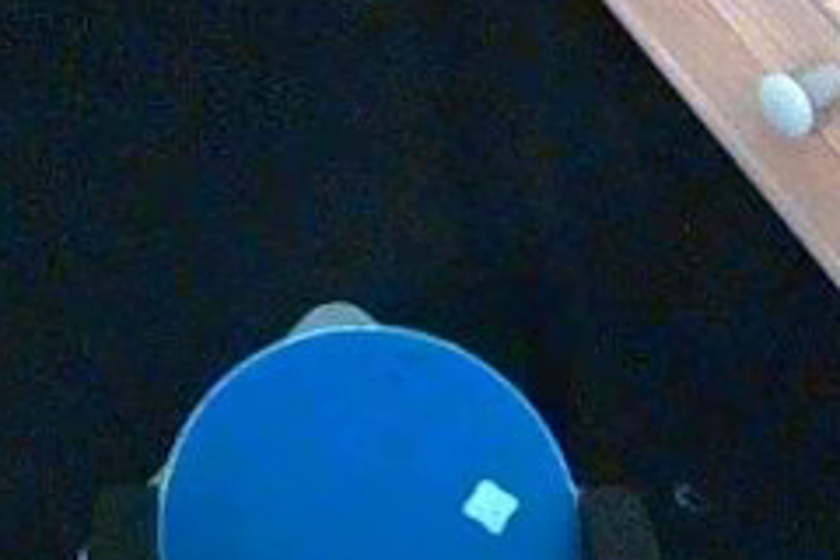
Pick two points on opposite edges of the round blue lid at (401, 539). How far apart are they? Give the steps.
Actual size ≈ 4.6 cm
Edges: (162, 539), (575, 539)
Apparent size = 575 − 162 = 413 px
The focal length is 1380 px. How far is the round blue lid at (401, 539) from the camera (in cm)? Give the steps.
Distance from the camera = focal length × actual size ÷ apparent size = 1380 × 4.6 ÷ 413 = 15.4 cm
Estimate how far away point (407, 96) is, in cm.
26.7
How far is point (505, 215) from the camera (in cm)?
25.5
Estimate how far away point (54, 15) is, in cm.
27.2
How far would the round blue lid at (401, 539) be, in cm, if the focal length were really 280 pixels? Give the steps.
Distance from the camera = focal length × actual size ÷ apparent size = 280 × 4.6 ÷ 413 = 3.1 cm
